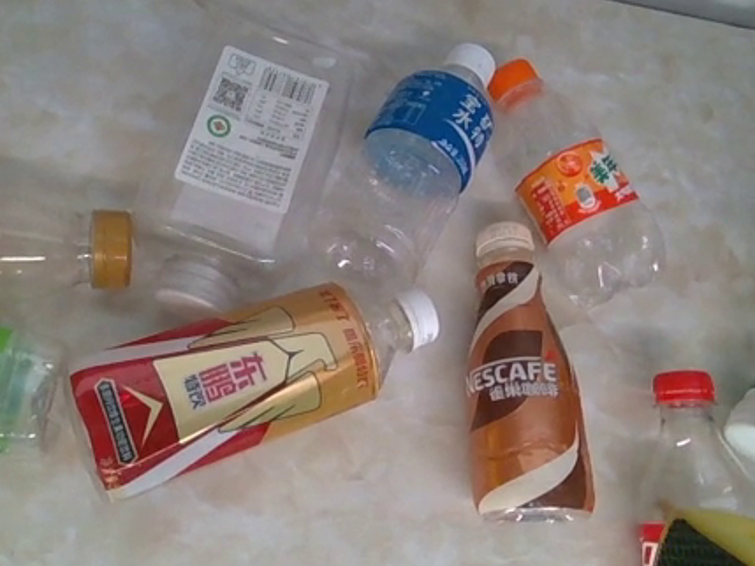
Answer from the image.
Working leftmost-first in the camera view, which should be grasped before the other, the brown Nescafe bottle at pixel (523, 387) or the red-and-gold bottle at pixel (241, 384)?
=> the red-and-gold bottle
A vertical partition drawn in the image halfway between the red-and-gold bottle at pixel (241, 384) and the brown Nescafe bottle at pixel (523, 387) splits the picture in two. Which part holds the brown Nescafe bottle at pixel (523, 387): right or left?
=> right
